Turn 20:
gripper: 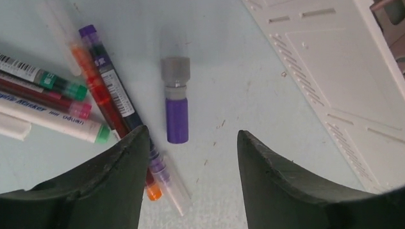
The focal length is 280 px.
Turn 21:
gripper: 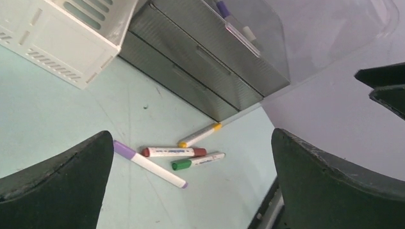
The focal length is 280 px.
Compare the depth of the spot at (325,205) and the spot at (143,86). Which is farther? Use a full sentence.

Ranking the spot at (325,205) and the spot at (143,86) by depth, the farther comes out as the spot at (143,86).

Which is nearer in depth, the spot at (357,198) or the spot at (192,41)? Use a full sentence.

When the spot at (357,198) and the spot at (192,41) are compared by distance to the camera, the closer is the spot at (357,198).

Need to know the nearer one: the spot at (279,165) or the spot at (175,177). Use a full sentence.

In this photo, of the spot at (279,165) and the spot at (175,177), the one closer to the camera is the spot at (279,165).

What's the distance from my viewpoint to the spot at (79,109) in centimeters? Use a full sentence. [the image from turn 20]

The estimated depth of the spot at (79,109) from the camera is 16.6 centimeters.

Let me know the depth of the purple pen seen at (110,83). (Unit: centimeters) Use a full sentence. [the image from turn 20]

The z-distance from the camera to the purple pen seen at (110,83) is 16.5 centimeters.

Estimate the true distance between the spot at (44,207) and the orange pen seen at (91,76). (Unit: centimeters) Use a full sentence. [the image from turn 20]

Between the spot at (44,207) and the orange pen seen at (91,76), the distance is 12.6 centimeters.

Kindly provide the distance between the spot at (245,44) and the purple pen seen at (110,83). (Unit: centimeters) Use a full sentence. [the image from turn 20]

Between the spot at (245,44) and the purple pen seen at (110,83), the distance is 9.3 centimeters.

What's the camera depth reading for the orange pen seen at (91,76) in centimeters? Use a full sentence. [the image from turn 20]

The orange pen seen at (91,76) has a depth from the camera of 16.1 centimeters.

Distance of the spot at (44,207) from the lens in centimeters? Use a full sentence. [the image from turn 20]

The estimated depth of the spot at (44,207) from the camera is 4.8 centimeters.

